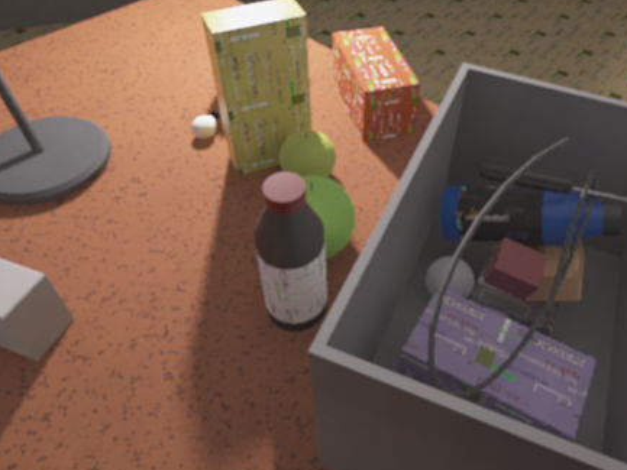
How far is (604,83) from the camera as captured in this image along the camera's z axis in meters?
2.286

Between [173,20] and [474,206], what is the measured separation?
621 millimetres

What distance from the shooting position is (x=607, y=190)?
46.4 centimetres

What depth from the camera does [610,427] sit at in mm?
393

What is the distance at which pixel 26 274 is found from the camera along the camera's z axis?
0.452 m

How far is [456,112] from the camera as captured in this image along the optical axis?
460mm

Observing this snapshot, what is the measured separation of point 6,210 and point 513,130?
0.516 metres

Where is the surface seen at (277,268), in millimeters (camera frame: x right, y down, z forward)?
(-26, 24, 412)

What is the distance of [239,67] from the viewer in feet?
1.683

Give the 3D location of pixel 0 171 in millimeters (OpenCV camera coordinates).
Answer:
(-328, -70, 605)

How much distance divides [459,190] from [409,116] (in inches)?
7.72

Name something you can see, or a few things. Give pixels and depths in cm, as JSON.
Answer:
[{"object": "screwdriver", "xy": [535, 181], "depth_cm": 40.2}, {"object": "box", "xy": [259, 78], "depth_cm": 53.0}]

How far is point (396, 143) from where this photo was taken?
64.0cm

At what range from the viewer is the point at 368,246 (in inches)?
12.62

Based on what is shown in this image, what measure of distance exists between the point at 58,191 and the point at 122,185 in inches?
2.39
